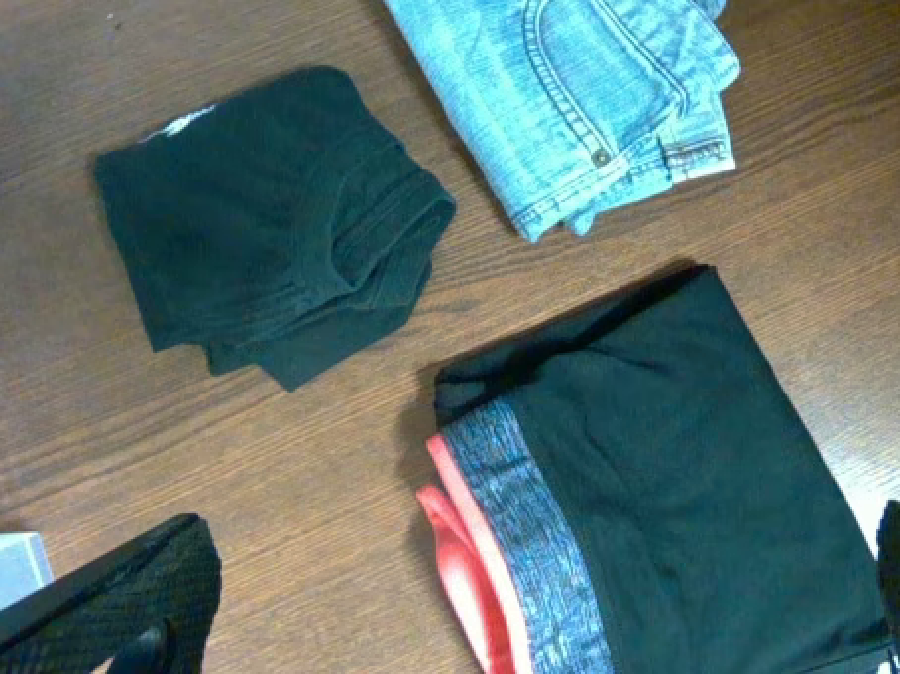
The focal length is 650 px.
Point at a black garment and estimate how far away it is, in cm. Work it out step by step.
Pixel: (278, 211)
Opposite edges: (138, 299), (424, 171)
Apparent size = sqrt((424 - 138)^2 + (299 - 171)^2) = 313 px
Physical size ≈ 16.4 cm
Distance = focal length * physical size / apparent size = 650 * 16.4 / 313 = 34.1 cm
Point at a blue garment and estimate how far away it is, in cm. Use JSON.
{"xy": [577, 58], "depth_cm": 35.1}
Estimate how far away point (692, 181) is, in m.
0.384
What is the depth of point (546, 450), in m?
0.319
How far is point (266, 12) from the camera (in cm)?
39.4
